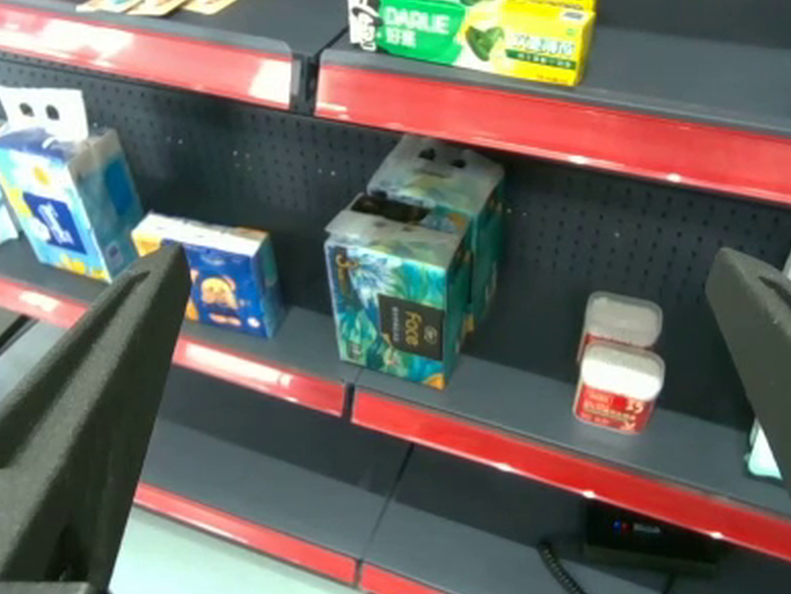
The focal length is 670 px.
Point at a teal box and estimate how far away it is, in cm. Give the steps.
Pixel: (64, 177)
Opposite edges: (50, 135), (97, 277)
Size in pixels = √((97 - 50)² + (277 - 135)²) = 150 px
Real size ≈ 18.1 cm
Distance = focal length × real size / size in pixels = 670 × 18.1 / 150 = 80.8 cm
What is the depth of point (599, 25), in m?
0.551
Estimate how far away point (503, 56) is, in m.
0.477
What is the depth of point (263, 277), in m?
0.756
